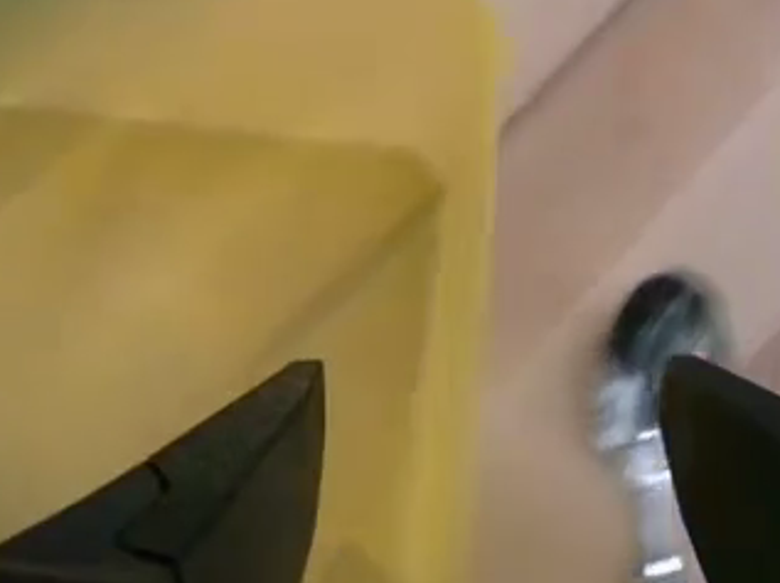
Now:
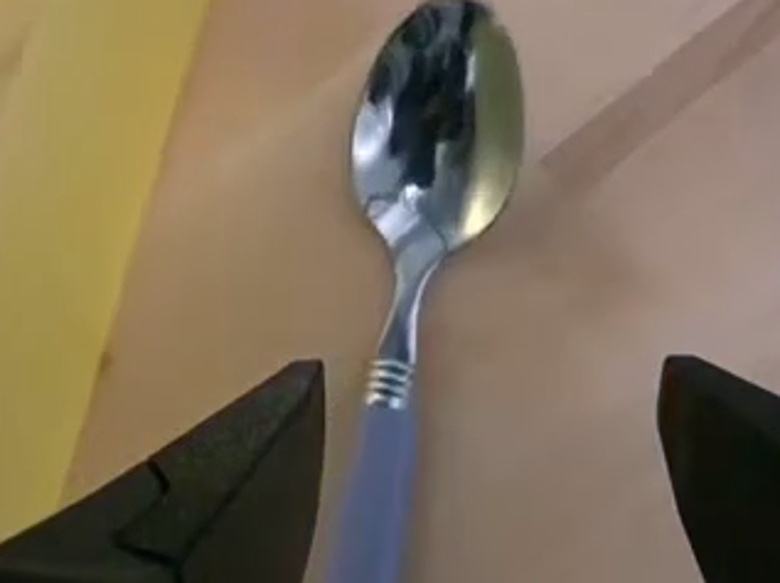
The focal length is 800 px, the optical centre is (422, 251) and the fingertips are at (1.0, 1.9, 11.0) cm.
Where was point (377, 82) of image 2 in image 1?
[616, 344]
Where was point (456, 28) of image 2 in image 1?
[682, 311]
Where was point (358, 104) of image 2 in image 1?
[590, 362]
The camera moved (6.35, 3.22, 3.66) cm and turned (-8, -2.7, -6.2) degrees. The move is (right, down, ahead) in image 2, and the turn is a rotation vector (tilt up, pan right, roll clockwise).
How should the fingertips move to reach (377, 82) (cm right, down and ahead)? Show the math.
Same point in image 1: (616, 344)
Lens distortion: small
Corrected for the turn = (616, 344) rotated by (8, 2.7, 6.2) degrees = (649, 255)
Parallax in x = 649 - 377 = 272 px
Pixels from centre = 649 - 422 = 227 px
Depth = (focal length * move right - pixels from centre * move ahead) / parallax = (800 * 6.35 - 227 * 3.66) / 272 = (5080 - 830.82) / 272 = 4249.18 / 272 = 15.6 cm
Right of the camera = (x - centre x) * depth / focal length = (377 - 422) * 15.6 / 800 = -0.9 cm
Down from the camera = (y - centre y) * depth / focal length = (82 - 251) * 15.6 / 800 = -3.3 cm
Offset = (right, down, depth) - fingertips = (-0.9, -3.3, 15.6) - (1.0, 1.9, 11.0) = (-1.9, -5.2, 4.6) cm
Between the fingers? no
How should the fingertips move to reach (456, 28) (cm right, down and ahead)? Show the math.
Same point in image 1: (682, 311)
Lens distortion: small
Corrected for the turn = (682, 311) rotated by (8, 2.7, 6.2) degrees = (721, 230)
Parallax in x = 721 - 456 = 265 px
Pixels from centre = 721 - 422 = 299 px
Depth = (focal length * move right - pixels from centre * move ahead) / parallax = (800 * 6.35 - 299 * 3.66) / 265 = (5080 - 1094.34) / 265 = 3985.66 / 265 = 15.0 cm
Right of the camera = (x - centre x) * depth / focal length = (456 - 422) * 15.0 / 800 = 0.6 cm
Down from the camera = (y - centre y) * depth / focal length = (28 - 251) * 15.0 / 800 = -4.2 cm
Offset = (right, down, depth) - fingertips = (0.6, -4.2, 15.0) - (1.0, 1.9, 11.0) = (-0.4, -6.1, 4.0) cm
Between the fingers? no
